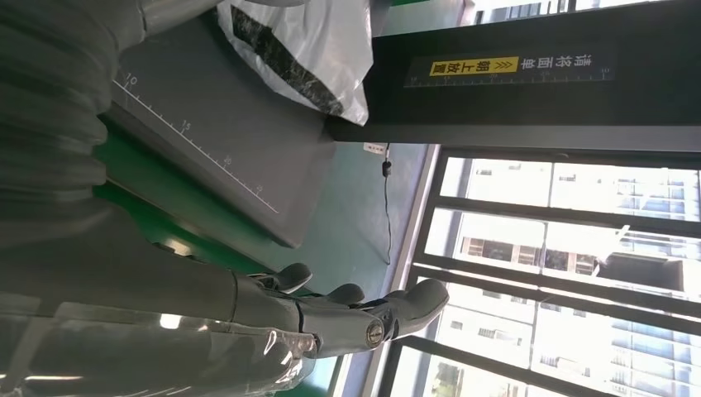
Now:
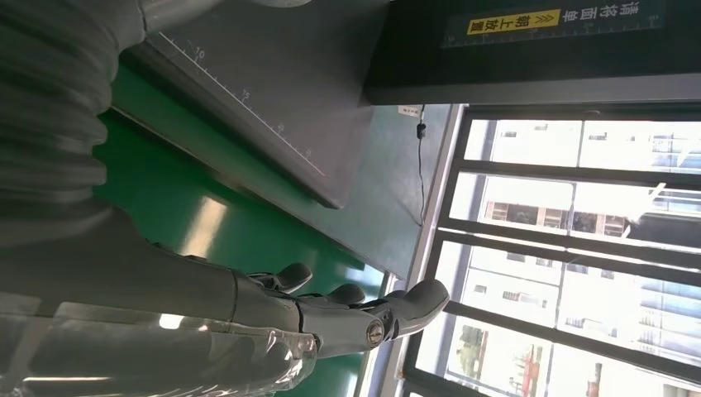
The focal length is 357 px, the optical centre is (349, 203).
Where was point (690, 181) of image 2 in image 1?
[652, 224]
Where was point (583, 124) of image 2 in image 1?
[553, 165]
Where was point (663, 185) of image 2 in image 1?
[627, 227]
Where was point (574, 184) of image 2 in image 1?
[545, 224]
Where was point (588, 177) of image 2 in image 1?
[559, 217]
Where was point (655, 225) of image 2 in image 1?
[622, 265]
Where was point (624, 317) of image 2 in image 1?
[597, 355]
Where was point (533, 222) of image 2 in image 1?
[508, 258]
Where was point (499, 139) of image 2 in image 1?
[475, 176]
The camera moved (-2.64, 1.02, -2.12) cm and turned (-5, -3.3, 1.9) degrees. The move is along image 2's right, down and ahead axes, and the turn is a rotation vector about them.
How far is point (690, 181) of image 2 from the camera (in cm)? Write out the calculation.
In image 1: (652, 224)
Lens distortion: small
Without the rotation = (652, 224) rotated by (5, 3.3, -1.9) degrees = (689, 182)
Disparity in x = 689 − 690 = -1 px, too small to triangulate
Depth by eye ≈ 245.9 cm
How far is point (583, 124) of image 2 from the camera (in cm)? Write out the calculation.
In image 1: (553, 165)
Lens distortion: small
Without the rotation = (553, 165) rotated by (5, 3.3, -1.9) degrees = (582, 124)
Disparity in x = 582 − 583 = -1 px, too small to triangulate
Depth by eye ≈ 285.7 cm
